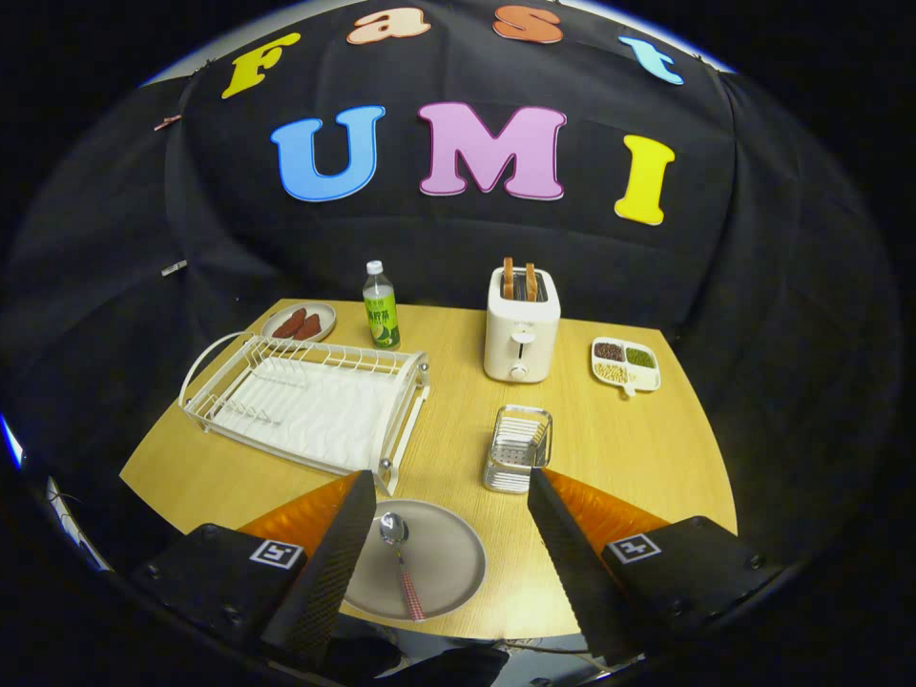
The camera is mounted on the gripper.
Looking at this photo, is the grey round plate seen at 436,558 or the green bottle seen at 380,307 farther from where the picture was taken?

The green bottle

What's the minimum gripper opening that fits around the white toaster seen at 522,328?

0.118m

Work out how far the white toaster seen at 522,328 is from the camera's viewpoint.

0.487m

dist the white toaster seen at 522,328 to the divided snack tray seen at 625,364?

0.269m

